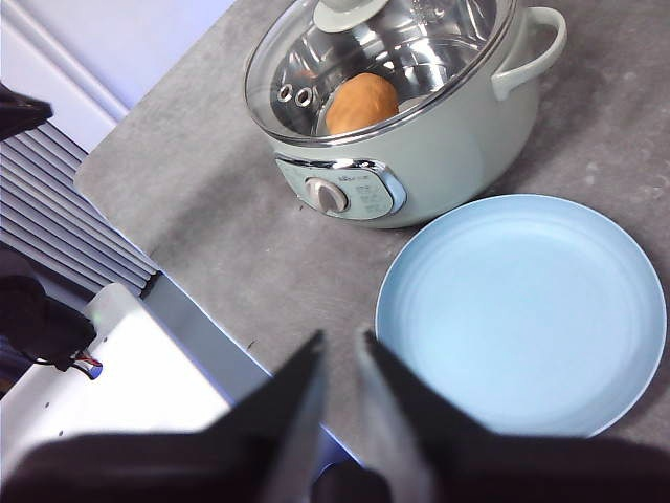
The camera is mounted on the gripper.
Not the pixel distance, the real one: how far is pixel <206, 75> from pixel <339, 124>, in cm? 45.0
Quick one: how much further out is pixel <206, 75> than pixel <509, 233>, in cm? 37.0
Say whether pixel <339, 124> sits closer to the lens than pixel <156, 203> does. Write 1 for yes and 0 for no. 1
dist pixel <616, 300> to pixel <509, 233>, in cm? 9.4
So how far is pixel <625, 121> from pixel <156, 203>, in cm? 54.9
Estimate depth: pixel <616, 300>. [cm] 33.3
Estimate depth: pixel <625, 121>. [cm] 40.7
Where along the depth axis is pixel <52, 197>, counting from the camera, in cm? 142.6
